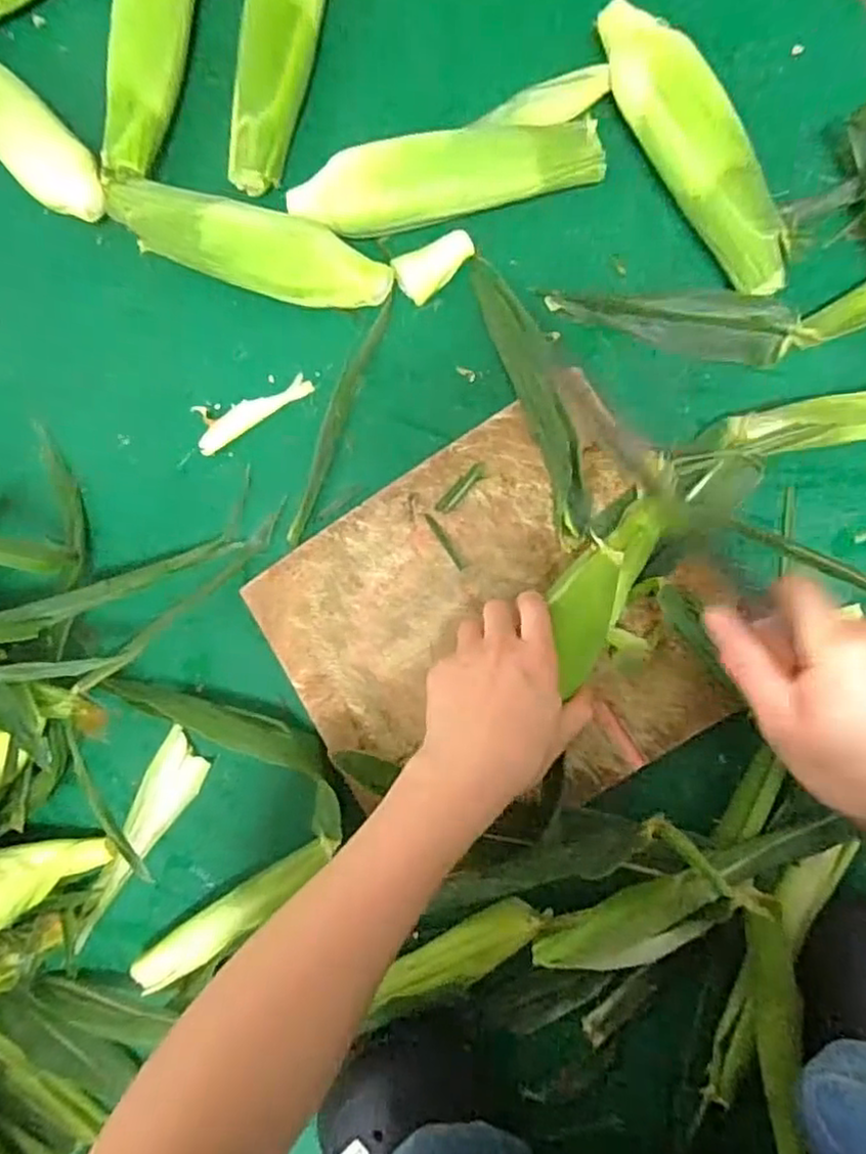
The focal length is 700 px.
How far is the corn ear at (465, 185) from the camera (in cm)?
51.4
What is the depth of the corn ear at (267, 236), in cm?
52.8
